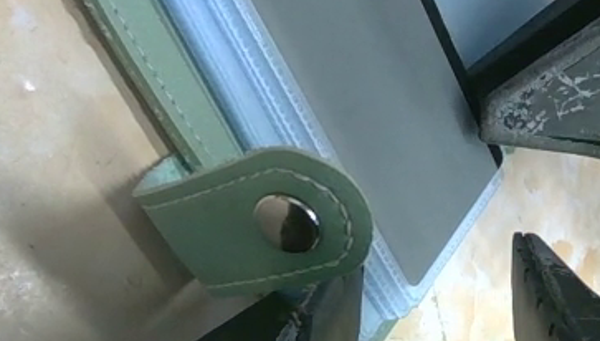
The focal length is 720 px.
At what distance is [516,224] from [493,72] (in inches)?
2.23

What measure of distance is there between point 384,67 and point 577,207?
0.431 ft

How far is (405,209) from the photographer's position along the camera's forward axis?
163mm

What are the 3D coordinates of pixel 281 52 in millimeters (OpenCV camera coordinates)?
(-3, -23, 143)

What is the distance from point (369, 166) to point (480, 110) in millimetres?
39

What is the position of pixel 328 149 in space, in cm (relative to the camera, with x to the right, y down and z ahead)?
(0.6, -0.4, 14.9)

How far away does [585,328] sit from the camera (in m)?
0.088

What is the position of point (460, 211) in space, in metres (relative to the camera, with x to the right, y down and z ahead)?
(0.041, 0.010, 0.178)

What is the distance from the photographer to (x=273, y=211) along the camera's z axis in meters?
0.114

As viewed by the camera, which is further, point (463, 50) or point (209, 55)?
point (463, 50)

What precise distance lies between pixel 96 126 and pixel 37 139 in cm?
1.0

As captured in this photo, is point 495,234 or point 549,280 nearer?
point 549,280

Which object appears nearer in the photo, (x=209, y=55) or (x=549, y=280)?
(x=549, y=280)

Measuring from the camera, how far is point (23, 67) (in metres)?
0.119

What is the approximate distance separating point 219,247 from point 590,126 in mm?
106

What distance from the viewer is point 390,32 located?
0.165m

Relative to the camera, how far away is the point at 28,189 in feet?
0.383

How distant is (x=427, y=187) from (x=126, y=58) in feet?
0.249

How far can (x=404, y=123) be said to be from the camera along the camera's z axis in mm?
165

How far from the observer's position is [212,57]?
13.5 centimetres

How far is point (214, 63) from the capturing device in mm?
135

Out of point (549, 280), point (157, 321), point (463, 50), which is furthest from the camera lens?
point (463, 50)

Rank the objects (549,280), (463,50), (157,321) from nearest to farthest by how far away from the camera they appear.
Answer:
(549,280) < (157,321) < (463,50)
